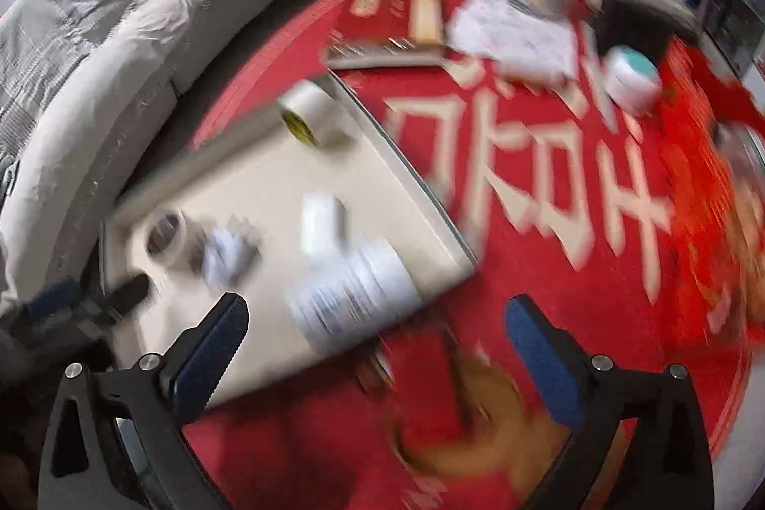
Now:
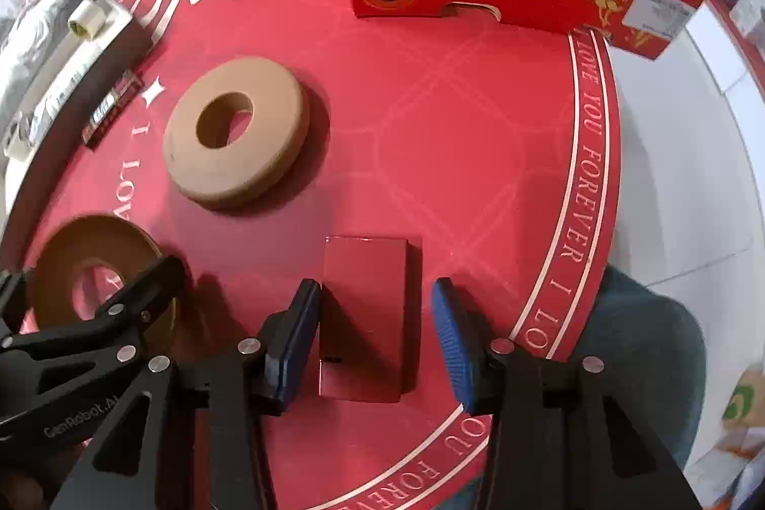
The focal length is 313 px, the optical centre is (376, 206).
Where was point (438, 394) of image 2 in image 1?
out of view
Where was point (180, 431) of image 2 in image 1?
on the gripper
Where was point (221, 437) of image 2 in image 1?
on the gripper
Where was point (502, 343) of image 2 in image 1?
on the gripper
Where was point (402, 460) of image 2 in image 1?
out of view
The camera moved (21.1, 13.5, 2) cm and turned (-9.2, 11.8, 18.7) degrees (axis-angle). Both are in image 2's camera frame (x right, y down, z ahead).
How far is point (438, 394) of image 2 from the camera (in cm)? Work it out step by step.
In image 1: out of view, so can't triangulate
Estimated depth ~ 11.4 cm
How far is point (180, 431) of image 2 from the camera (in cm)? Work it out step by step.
In image 1: it moves with the camera, so can't triangulate
Estimated depth ~ 4.7 cm
